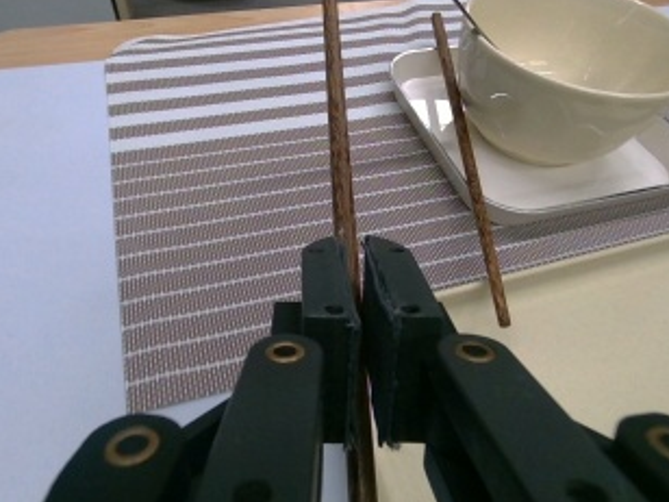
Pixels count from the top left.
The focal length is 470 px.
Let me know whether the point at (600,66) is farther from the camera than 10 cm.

Yep.

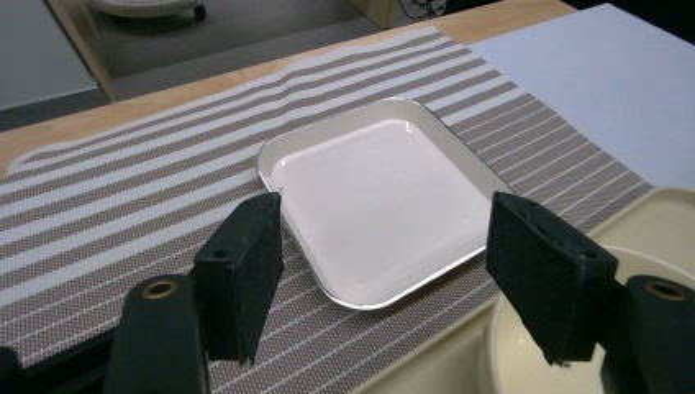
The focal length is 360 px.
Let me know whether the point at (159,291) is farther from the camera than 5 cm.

Yep.

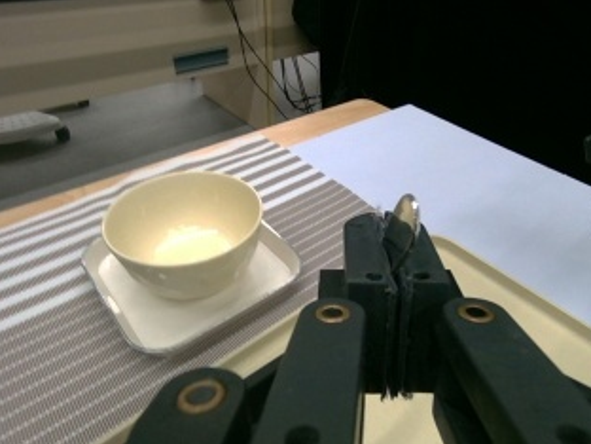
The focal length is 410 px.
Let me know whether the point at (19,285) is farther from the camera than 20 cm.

Yep.

